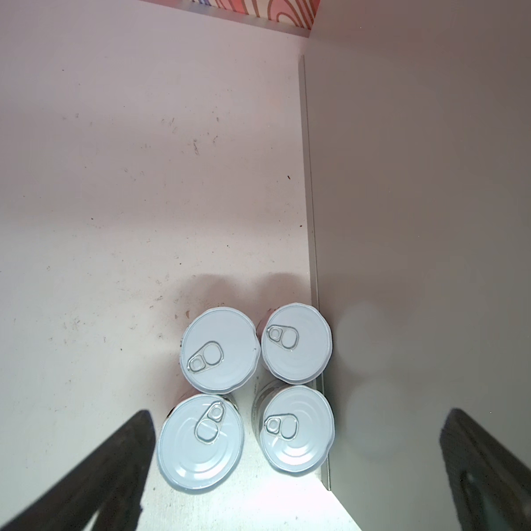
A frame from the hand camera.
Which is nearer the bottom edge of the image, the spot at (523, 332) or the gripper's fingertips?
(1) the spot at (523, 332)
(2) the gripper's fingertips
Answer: (2)
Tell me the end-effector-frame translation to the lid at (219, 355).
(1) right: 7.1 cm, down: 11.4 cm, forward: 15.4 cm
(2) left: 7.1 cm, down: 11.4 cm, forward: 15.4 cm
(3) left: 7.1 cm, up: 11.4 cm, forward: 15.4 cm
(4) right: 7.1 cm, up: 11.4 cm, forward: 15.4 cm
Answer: (2)
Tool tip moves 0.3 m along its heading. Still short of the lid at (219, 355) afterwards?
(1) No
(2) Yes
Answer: (1)
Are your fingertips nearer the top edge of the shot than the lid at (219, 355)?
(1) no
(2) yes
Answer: (1)
